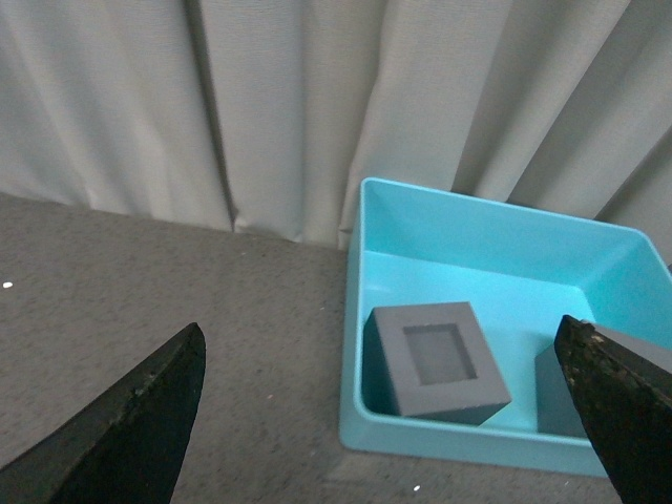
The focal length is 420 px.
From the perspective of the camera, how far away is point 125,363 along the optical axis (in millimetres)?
359

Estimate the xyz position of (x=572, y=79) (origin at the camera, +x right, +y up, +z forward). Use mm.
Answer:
(187, 141, 327)

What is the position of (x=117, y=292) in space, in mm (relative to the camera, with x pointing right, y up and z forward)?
(-211, -33, 402)

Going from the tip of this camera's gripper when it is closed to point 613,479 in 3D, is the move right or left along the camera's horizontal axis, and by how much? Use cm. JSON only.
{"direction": "right", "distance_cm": 4.6}

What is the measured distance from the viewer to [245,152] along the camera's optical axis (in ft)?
1.211

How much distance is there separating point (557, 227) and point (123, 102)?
451mm

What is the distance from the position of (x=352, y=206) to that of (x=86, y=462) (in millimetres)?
394

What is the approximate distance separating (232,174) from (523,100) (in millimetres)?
267

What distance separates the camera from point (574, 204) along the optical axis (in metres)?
0.445

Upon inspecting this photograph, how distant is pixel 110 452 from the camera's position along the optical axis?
6.5 cm

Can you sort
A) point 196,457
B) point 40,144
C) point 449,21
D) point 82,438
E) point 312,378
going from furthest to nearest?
1. point 40,144
2. point 312,378
3. point 196,457
4. point 449,21
5. point 82,438

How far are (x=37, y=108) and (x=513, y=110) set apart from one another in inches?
17.18

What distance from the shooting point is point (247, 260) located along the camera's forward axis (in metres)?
0.457

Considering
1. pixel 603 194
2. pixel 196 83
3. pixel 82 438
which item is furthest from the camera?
pixel 603 194

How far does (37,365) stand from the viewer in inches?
13.52

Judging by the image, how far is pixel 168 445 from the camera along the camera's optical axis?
8.2 centimetres

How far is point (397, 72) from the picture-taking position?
1.051 ft

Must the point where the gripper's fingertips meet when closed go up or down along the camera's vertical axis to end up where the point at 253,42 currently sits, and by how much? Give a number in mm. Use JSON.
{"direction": "up", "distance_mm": 172}

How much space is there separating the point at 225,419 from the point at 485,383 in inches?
8.25

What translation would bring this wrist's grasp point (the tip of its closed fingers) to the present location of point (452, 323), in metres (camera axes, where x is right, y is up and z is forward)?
(0.086, -0.036, 0.246)

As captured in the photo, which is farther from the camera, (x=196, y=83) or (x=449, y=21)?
(x=196, y=83)

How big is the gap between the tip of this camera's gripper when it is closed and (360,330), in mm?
203

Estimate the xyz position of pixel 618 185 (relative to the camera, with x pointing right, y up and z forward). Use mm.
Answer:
(305, 79, 447)

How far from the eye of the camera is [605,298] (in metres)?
0.481

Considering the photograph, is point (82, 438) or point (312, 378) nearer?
point (82, 438)

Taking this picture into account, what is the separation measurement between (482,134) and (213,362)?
0.324m

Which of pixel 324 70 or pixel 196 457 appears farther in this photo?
pixel 324 70
